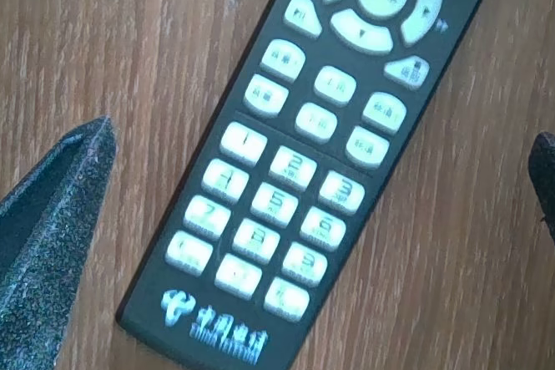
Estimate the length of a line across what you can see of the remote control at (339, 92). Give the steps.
Physical size ≈ 4.8 cm
Edge pixels: (248, 45), (412, 130)
Size in pixels = √((412 − 248)² + (130 − 45)²) = 185 px
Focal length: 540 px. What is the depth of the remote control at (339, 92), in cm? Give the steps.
Depth = focal length × physical size ÷ size in pixels = 540 × 4.8 ÷ 185 = 14.0 cm
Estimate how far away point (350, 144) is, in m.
0.141
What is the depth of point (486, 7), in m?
0.156
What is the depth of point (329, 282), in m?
0.145
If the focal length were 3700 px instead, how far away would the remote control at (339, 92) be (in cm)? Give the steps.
Depth = focal length × physical size ÷ size in pixels = 3700 × 4.8 ÷ 185 = 96.0 cm
